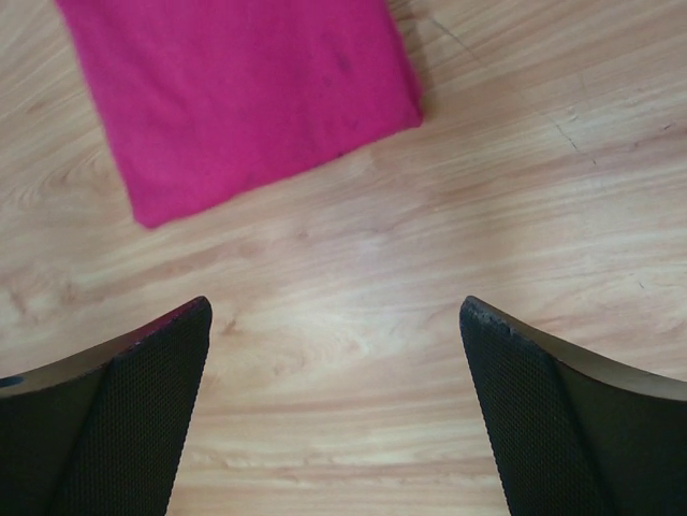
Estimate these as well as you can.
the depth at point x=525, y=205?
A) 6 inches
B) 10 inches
B
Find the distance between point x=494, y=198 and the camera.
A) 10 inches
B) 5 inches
A
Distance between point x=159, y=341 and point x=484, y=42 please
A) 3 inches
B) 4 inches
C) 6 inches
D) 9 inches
D
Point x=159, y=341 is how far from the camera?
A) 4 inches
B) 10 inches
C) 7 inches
A
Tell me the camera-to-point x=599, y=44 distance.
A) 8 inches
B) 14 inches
A
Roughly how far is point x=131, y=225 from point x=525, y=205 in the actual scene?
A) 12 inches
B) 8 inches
A
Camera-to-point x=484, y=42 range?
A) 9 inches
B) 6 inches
A
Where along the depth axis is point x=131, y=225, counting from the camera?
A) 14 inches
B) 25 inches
A
